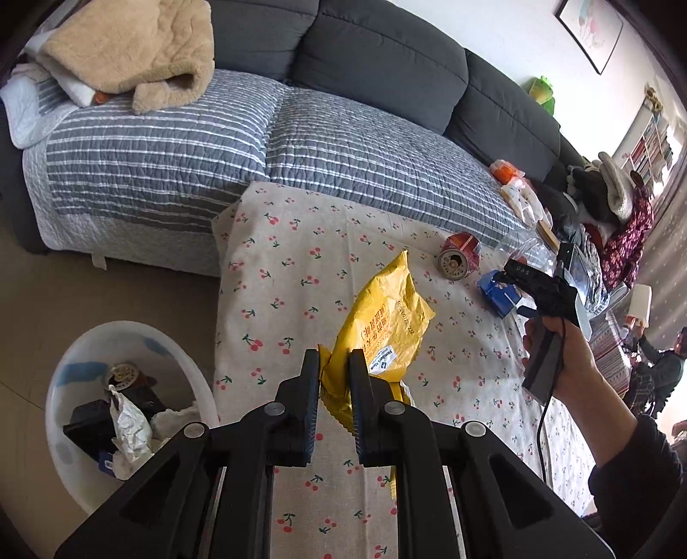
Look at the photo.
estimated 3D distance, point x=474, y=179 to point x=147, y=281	79.6 centimetres
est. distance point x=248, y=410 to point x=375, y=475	11.3 centimetres
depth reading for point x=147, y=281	48.8 centimetres
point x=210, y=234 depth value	39.7 centimetres
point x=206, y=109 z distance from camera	30.8 centimetres
